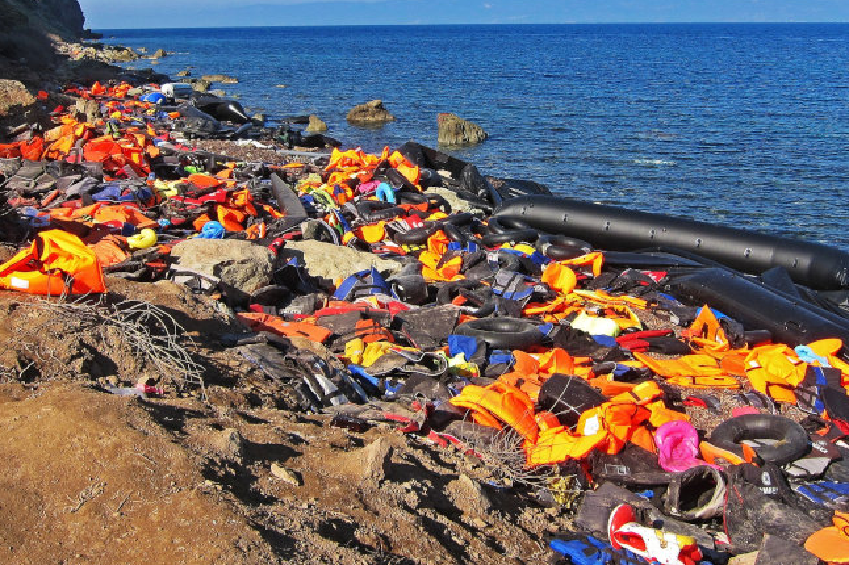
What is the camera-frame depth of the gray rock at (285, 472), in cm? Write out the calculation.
Opposite edges: (269, 467), (301, 483)
Physical size across the view ≈ 15.7 cm
Apparent size = √((301 − 269)² + (483 − 467)²) = 36 px
Focal length ≈ 730 px
Depth = focal length × physical size ÷ apparent size = 730 × 15.7 ÷ 36 = 318.4 cm
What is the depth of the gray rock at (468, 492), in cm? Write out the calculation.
Opposite edges: (458, 475), (488, 513)
Physical size across the view ≈ 23.9 cm
Apparent size = √((488 − 458)² + (513 − 475)²) = 48 px
Depth = focal length × physical size ÷ apparent size = 730 × 23.9 ÷ 48 = 363.5 cm
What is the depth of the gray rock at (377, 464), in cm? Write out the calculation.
Opposite edges: (382, 437), (370, 483)
Physical size across the view ≈ 22.7 cm
Apparent size = √((382 − 370)² + (483 − 437)²) = 48 px
Depth = focal length × physical size ÷ apparent size = 730 × 22.7 ÷ 48 = 345.2 cm
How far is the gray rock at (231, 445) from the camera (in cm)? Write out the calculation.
Opposite edges: (231, 428), (231, 459)
Physical size across the view ≈ 14.1 cm
Apparent size = 459 − 428 = 31 px
Depth = focal length × physical size ÷ apparent size = 730 × 14.1 ÷ 31 = 332.0 cm
